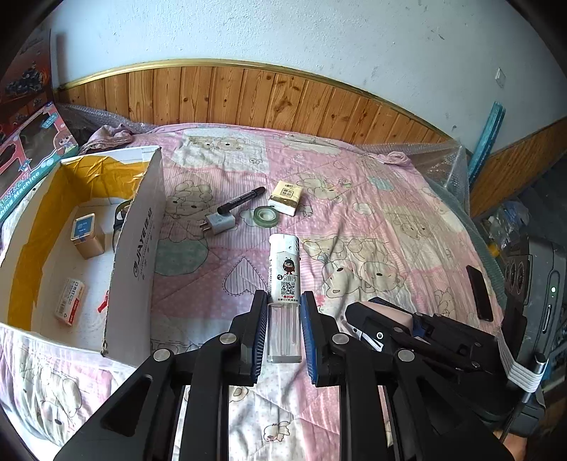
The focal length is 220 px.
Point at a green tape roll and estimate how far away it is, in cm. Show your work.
Location: (266, 216)
Edge pixels: (253, 217), (278, 217)
Size in pixels = 278 - 253 = 25 px
Physical size ≈ 4.6 cm
Distance = focal length × physical size / size in pixels = 220 × 4.6 / 25 = 40.5 cm
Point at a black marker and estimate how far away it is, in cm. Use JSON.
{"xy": [258, 191], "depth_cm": 42.8}
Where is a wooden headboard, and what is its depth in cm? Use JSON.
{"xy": [247, 93], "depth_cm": 53.3}
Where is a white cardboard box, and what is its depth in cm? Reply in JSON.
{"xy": [107, 188], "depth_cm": 30.1}
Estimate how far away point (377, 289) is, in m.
0.353
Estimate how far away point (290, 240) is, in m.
0.145
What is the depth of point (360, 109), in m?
0.610
